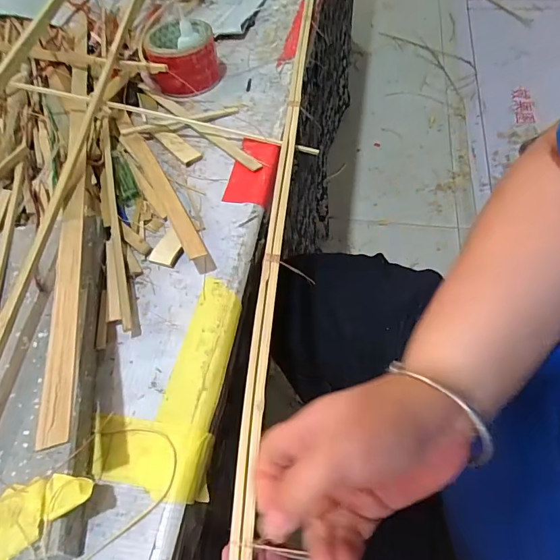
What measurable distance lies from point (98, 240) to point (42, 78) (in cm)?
31.6

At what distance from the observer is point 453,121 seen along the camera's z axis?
1.58 metres

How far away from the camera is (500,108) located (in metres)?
1.58

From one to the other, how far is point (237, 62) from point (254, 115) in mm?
133

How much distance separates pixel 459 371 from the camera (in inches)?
8.95

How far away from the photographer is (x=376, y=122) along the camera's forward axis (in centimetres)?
154.7

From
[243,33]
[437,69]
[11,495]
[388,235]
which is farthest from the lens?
[437,69]

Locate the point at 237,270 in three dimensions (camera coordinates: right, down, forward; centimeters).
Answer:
(-4.1, -0.9, 40.2)

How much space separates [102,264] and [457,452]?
1.090 ft

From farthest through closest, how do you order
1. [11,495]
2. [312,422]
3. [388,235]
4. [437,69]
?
[437,69]
[388,235]
[11,495]
[312,422]

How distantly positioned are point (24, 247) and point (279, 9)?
1.799 ft

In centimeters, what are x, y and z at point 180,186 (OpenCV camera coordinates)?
(-11.0, -10.3, 46.9)

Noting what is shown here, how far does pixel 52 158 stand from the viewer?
489mm

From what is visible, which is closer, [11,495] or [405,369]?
[405,369]

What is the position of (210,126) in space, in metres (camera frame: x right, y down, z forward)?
(-0.083, -0.182, 0.504)

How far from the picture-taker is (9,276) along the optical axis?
0.38 m

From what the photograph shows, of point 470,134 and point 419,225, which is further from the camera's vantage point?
point 470,134

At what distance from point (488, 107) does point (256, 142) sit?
1.43 metres

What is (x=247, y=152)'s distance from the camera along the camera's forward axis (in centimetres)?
49.8

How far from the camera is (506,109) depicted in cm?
158.0

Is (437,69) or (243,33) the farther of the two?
(437,69)

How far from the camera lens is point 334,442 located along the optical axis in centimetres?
21.8

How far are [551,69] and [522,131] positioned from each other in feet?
1.21
